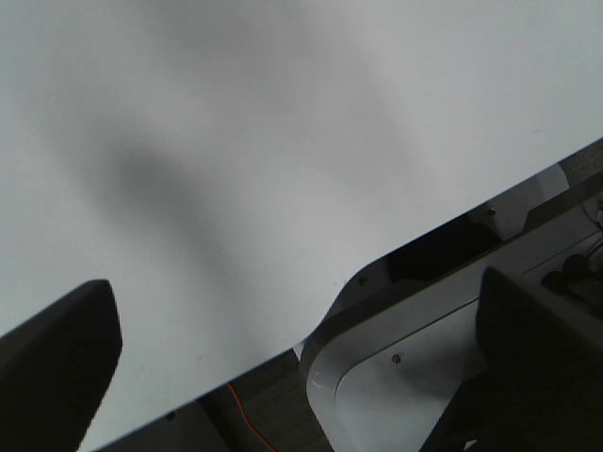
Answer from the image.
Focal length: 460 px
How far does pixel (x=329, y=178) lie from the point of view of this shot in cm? 26.4
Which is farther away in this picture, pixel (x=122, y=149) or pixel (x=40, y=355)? pixel (x=122, y=149)
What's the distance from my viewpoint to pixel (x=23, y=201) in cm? 23.3
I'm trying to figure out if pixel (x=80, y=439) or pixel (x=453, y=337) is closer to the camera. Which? pixel (x=80, y=439)
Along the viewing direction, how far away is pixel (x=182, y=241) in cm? 25.4
